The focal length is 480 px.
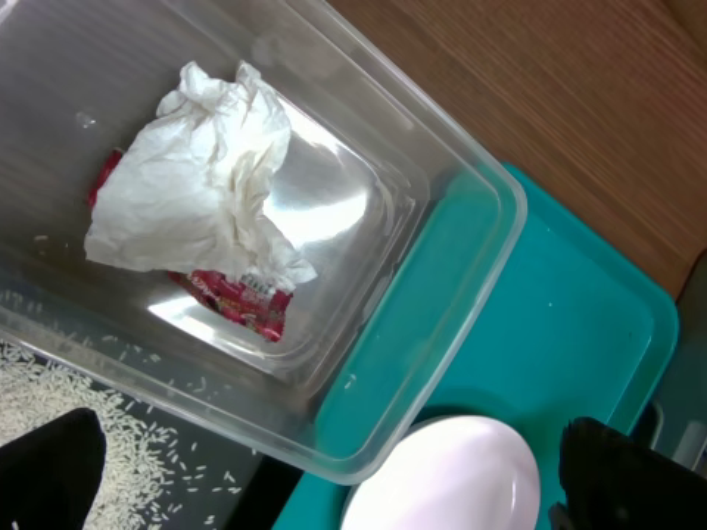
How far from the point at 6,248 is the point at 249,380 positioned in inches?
6.57

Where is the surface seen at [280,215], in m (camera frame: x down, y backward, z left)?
(-0.033, -0.315, 0.048)

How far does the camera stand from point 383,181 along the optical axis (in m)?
0.336

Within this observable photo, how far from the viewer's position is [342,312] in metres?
0.343

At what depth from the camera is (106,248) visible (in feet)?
0.746

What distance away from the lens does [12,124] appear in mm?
253

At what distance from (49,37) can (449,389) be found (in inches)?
14.14

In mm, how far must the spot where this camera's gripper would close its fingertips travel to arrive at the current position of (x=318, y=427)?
267

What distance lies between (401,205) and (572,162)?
0.558ft

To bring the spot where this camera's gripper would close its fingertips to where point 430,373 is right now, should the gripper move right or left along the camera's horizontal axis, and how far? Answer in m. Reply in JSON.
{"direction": "right", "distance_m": 0.045}

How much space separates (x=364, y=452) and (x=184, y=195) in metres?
0.167

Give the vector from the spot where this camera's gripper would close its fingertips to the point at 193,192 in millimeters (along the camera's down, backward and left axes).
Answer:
(-73, -157, 81)

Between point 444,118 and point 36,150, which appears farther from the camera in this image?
point 36,150

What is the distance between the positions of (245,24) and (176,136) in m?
0.088

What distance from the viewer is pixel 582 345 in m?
0.438

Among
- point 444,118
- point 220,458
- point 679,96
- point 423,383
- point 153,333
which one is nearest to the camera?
point 444,118

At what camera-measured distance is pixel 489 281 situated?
25.9cm

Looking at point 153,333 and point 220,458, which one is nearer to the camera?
point 153,333

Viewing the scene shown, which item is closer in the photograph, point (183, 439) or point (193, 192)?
point (193, 192)

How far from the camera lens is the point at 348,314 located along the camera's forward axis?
34.4 cm

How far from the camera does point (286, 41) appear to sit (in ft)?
0.898

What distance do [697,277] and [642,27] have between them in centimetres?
24.4

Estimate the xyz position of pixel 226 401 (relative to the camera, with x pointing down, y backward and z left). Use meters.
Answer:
(0.089, -0.309, 0.083)

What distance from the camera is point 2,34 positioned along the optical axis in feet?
0.806

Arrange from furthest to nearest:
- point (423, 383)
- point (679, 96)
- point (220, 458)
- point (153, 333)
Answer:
point (679, 96) > point (220, 458) > point (153, 333) > point (423, 383)

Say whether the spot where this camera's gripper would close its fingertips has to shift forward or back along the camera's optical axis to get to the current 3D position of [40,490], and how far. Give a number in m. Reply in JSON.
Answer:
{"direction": "back", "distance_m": 0.022}

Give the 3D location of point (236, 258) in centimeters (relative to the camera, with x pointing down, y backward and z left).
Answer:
(-0.4, -26.4, 6.5)
